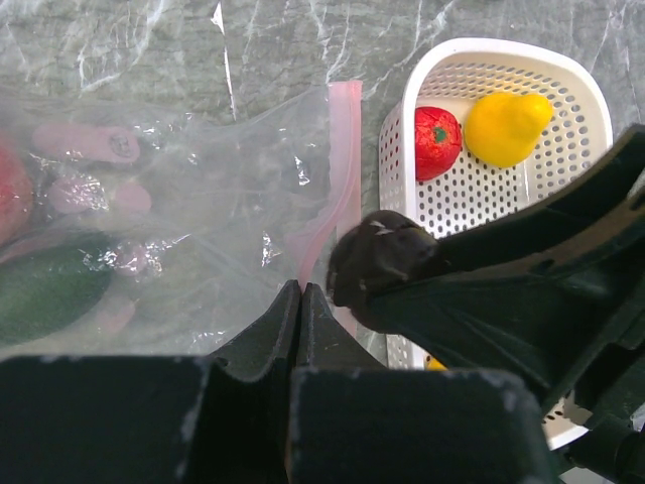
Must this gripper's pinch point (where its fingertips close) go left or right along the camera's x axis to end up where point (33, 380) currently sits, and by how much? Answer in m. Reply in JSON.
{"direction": "left", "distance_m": 0.018}

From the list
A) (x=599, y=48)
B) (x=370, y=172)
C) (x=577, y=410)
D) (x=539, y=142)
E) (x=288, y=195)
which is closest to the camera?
(x=577, y=410)

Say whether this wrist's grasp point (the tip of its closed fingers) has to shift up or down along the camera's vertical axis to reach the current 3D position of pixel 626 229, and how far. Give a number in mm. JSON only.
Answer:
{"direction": "up", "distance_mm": 22}

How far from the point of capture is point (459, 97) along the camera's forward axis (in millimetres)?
400

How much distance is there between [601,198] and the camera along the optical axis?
161mm

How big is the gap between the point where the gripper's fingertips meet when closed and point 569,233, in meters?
0.119

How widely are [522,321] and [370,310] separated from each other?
0.208 ft

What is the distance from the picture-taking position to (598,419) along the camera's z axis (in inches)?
5.63

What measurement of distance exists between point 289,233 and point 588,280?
0.841ft

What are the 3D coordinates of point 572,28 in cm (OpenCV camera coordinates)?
(31.5, -27.0, 48.8)

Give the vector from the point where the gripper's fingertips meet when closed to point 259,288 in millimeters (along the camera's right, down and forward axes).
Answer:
(-47, 21, 192)

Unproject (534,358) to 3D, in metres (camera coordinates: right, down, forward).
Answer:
(0.079, 0.042, 0.145)

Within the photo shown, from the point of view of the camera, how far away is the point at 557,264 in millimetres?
126

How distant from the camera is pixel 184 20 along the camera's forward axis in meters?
0.319

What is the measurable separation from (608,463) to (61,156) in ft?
1.952

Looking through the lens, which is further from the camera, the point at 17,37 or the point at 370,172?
the point at 370,172

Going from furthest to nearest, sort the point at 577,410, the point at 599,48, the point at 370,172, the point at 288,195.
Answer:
the point at 599,48 > the point at 370,172 > the point at 288,195 > the point at 577,410

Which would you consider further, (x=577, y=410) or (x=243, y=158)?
(x=243, y=158)

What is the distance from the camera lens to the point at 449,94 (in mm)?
390

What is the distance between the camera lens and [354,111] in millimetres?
375

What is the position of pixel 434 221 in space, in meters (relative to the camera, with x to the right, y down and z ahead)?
(0.116, -0.024, 0.403)

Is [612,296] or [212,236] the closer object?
[612,296]

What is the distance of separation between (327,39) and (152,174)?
0.661 ft

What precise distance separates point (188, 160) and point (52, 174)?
97 millimetres

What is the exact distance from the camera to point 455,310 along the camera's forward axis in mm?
160

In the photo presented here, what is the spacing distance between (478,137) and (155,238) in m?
0.311

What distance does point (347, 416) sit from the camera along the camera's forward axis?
3.1cm
